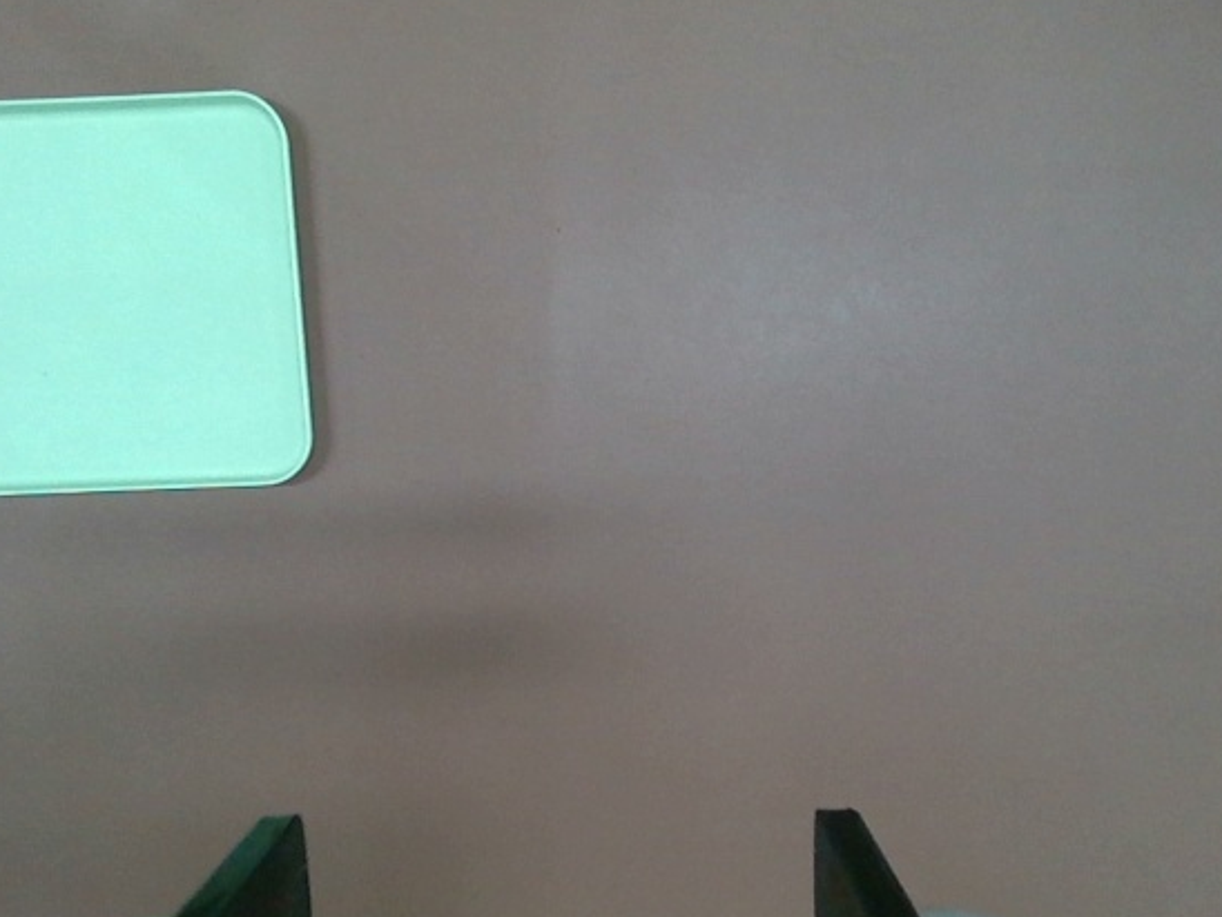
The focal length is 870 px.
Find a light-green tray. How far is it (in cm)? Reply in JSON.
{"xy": [101, 273], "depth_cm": 59.5}
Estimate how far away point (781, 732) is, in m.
0.637
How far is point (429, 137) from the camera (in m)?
0.582
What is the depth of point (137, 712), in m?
0.645
